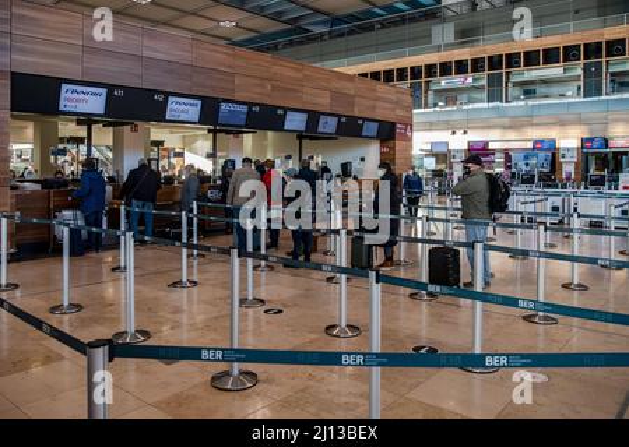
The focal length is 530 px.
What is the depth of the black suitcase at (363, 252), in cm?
656.6
